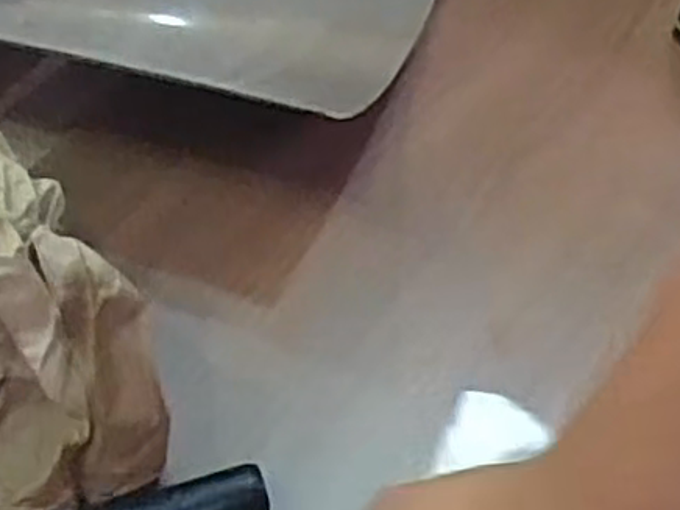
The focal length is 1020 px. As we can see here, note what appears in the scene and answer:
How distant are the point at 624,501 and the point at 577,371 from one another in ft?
0.795

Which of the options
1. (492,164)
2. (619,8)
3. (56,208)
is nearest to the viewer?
(56,208)

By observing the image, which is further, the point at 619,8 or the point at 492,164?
the point at 619,8

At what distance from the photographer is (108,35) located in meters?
0.573

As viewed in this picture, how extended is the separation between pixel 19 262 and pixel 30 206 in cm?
5.7

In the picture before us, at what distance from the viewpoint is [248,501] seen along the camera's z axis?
0.458m

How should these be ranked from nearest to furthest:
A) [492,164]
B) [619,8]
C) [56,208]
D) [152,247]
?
[56,208]
[152,247]
[492,164]
[619,8]

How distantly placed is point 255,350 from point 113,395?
0.431 feet

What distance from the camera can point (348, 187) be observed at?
1.987 ft

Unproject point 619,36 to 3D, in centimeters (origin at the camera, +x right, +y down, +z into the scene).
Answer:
(18.5, -14.4, 69.2)

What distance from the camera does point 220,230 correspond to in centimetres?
57.8

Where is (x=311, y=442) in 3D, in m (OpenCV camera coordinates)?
(-0.015, 0.096, 0.519)

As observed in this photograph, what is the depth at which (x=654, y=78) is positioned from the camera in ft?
2.219

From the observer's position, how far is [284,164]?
615 mm

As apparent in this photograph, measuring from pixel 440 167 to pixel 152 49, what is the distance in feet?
0.606

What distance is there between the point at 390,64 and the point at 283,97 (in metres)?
0.142

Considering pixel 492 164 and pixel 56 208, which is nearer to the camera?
pixel 56 208

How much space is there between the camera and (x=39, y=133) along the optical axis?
2.096 ft

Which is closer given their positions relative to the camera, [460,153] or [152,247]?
[152,247]

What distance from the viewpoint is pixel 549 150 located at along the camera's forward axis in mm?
638

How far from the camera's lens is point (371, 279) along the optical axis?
1.870 ft

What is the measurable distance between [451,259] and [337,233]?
6.6 cm

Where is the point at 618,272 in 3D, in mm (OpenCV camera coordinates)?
(154, 10, 577)
